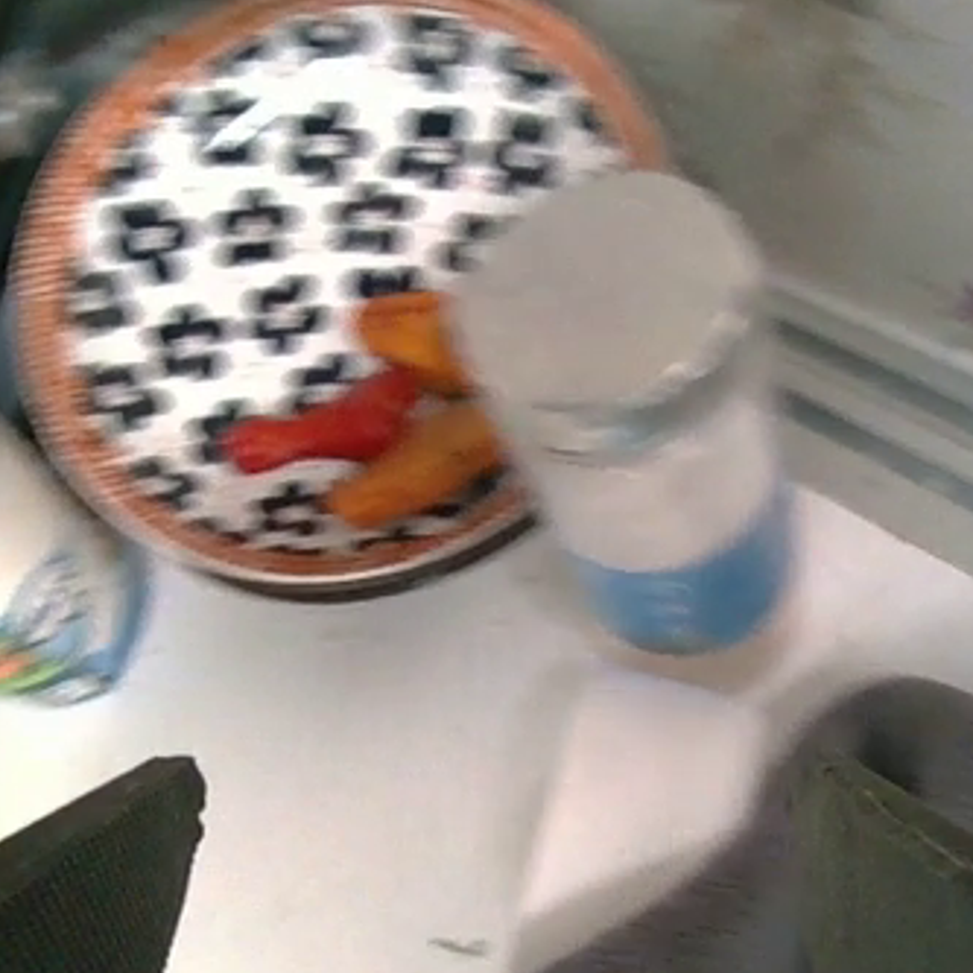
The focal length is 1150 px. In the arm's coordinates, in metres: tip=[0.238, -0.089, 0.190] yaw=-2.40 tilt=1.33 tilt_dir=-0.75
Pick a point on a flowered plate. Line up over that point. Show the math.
Flowered plate: pixel (314, 153)
Where the gripper would land: (621, 936)
Error right in the picture ≈ -0.094 m
Error up in the picture ≈ 0.266 m
Picture right, in the arm's axes = (cos(yaw), sin(yaw)) = (cos(-2.40), sin(-2.40)) = (-0.737, -0.675)
Picture up, in the arm's axes = (-sin(yaw), cos(yaw)) = (0.675, -0.737)
Move = error right × picture right + error up × picture up = -0.094 × (-0.737, -0.675) + 0.266 × (0.675, -0.737) = (0.249, -0.133) m
Goal = tip + move = (0.238, -0.089) + (0.249, -0.133) = (0.487, -0.222) m
Distance to move = √(0.249² + (-0.133)²) = 0.282 m
Lined up before the move (within 0.02 m)? 0.282 ≥ 0.02, so no
